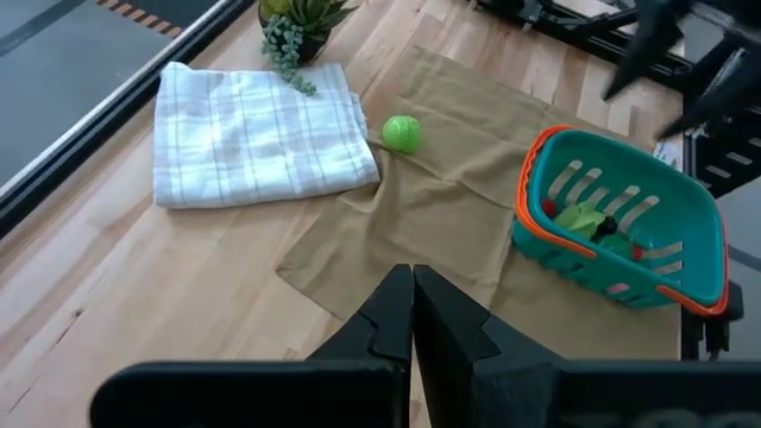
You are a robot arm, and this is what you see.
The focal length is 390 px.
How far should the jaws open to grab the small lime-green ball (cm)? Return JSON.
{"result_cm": 5.1}
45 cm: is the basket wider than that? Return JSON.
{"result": false}
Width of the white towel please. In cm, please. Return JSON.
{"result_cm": 24.5}
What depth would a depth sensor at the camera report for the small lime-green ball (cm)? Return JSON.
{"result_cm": 49.0}
